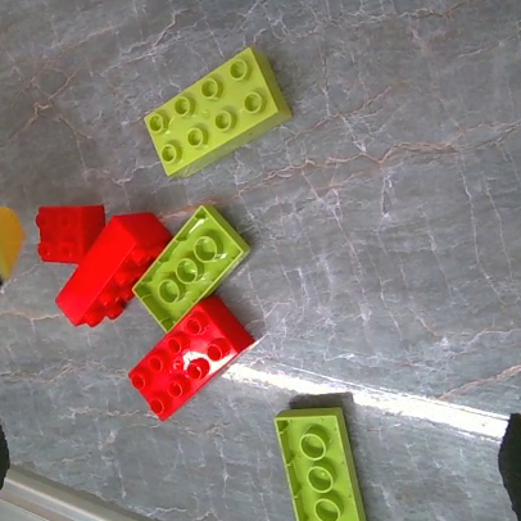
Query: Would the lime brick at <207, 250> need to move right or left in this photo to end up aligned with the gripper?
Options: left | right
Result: right
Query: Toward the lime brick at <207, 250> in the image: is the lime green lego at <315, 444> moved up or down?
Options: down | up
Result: up
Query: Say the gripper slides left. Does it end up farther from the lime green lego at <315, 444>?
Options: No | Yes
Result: Yes
